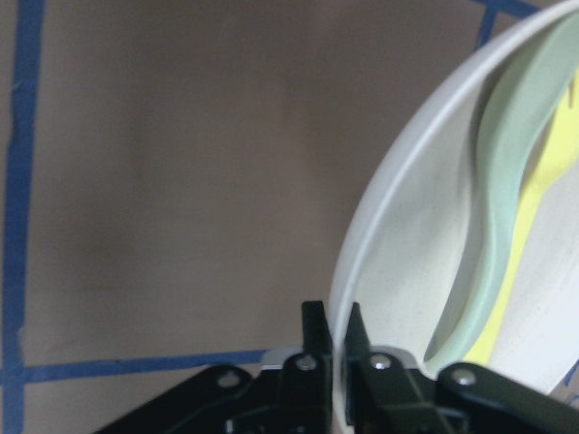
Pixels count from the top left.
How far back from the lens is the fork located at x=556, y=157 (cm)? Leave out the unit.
17.9

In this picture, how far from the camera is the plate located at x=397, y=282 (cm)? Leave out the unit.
18.5

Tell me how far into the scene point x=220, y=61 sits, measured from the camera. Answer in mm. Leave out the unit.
224

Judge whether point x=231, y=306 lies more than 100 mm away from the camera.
Yes

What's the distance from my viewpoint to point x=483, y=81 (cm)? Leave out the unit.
16.3

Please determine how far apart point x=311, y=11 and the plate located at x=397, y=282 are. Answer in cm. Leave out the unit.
14.4

